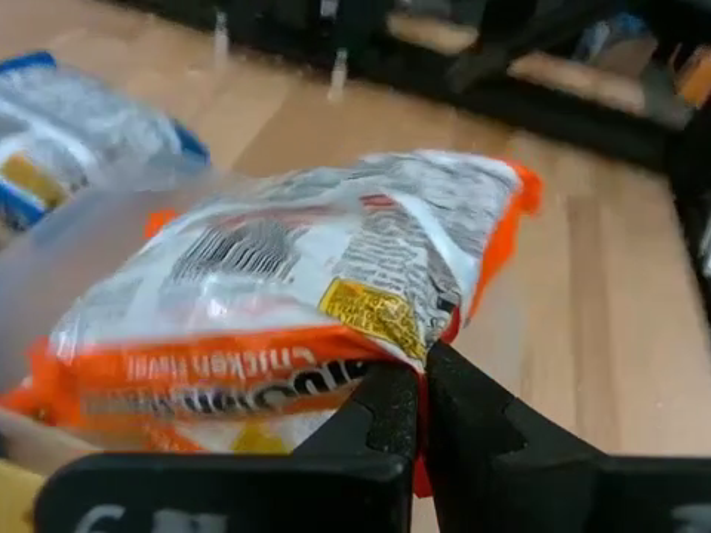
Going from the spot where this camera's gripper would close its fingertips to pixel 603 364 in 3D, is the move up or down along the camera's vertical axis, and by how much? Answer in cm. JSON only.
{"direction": "down", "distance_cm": 3.7}

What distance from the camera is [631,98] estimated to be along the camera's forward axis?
0.51 meters

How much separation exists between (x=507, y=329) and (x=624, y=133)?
26.3cm

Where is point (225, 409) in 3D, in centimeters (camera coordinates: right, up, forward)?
(-2.9, -3.2, 10.8)

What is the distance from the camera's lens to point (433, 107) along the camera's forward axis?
0.43m

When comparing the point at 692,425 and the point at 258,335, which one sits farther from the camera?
the point at 692,425

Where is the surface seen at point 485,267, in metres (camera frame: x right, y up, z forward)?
(0.033, 0.000, 0.122)

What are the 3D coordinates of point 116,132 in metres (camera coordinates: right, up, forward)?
(-0.134, 0.075, 0.273)

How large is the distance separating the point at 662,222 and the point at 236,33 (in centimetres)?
38.9

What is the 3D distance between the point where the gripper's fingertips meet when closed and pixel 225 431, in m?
0.05

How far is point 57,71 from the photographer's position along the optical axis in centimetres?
31.1

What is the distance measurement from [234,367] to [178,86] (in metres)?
0.34

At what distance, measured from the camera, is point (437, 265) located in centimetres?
10.9

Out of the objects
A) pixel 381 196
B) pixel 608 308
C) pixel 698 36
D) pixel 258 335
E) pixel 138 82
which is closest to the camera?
pixel 258 335

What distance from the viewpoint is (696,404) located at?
0.863ft

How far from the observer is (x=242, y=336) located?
0.10 meters

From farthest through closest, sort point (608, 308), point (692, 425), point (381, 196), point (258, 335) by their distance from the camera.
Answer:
point (608, 308) > point (692, 425) > point (381, 196) > point (258, 335)

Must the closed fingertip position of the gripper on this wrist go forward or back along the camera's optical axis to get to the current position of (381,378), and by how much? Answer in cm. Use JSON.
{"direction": "back", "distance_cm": 2.7}

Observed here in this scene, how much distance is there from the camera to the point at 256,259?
110 millimetres

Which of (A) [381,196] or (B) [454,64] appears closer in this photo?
(A) [381,196]

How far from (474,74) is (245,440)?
0.38 m

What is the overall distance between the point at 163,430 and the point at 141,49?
391 millimetres

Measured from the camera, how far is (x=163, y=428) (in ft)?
0.38

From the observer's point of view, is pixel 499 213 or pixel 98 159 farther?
pixel 98 159

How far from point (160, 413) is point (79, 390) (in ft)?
0.07

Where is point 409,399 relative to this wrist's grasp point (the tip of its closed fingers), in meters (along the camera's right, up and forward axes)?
(-0.005, 0.000, -0.035)

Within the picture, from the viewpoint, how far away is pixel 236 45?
0.43m
